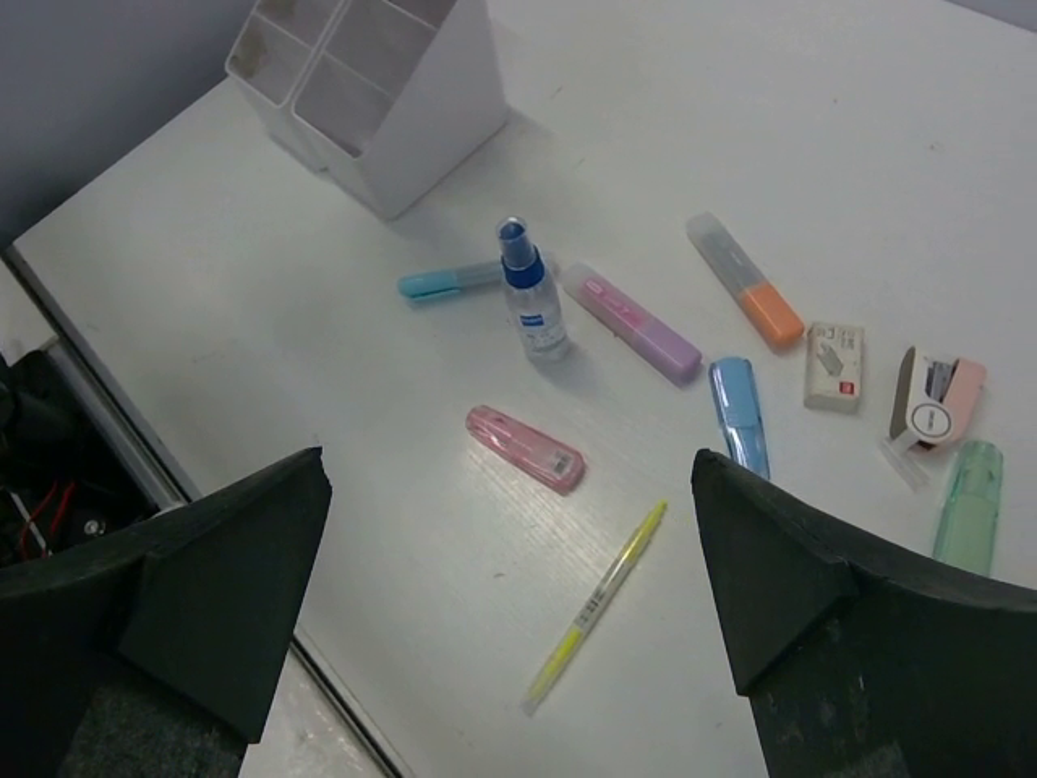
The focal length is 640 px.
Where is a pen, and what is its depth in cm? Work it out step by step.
Pixel: (639, 542)
Opposite edges: (525, 710), (666, 502)
Size in the image = √((666 − 525)² + (710 − 502)²) = 251 px
Actual size ≈ 14.4 cm
Depth = focal length × actual size / size in the image = 640 × 14.4 / 251 = 36.7 cm
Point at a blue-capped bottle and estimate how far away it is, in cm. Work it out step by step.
Pixel: (530, 292)
Opposite edges: (506, 295), (555, 283)
Size in the image = √((555 − 506)² + (295 − 283)²) = 50 px
Actual size ≈ 3.0 cm
Depth = focal length × actual size / size in the image = 640 × 3.0 / 50 = 38.4 cm
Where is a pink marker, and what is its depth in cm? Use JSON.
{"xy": [668, 352], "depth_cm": 41.5}
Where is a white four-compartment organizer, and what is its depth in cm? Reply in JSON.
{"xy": [379, 89], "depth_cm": 46.1}
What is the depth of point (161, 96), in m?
0.644
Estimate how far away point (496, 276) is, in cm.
46.7
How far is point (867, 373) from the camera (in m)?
0.404
